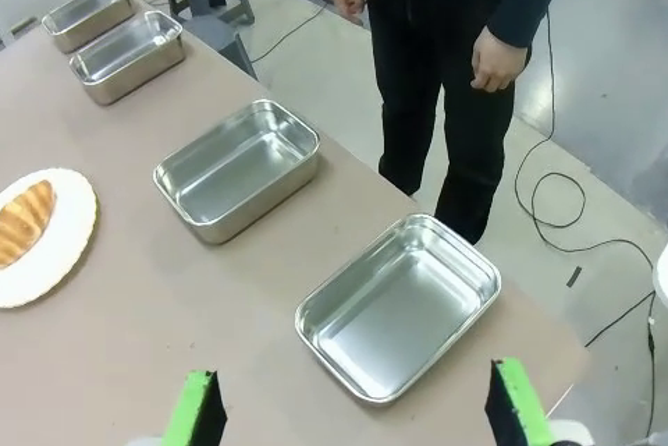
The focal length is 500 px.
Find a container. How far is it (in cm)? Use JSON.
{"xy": [148, 56], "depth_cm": 72.2}
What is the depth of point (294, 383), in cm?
48.6
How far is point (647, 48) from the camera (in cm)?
208.4
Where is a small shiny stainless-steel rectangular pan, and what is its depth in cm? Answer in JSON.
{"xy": [394, 310], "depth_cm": 52.1}
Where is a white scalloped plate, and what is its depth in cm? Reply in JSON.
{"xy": [14, 286], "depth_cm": 56.0}
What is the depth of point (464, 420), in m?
0.453
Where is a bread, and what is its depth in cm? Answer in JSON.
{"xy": [24, 219], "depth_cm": 58.5}
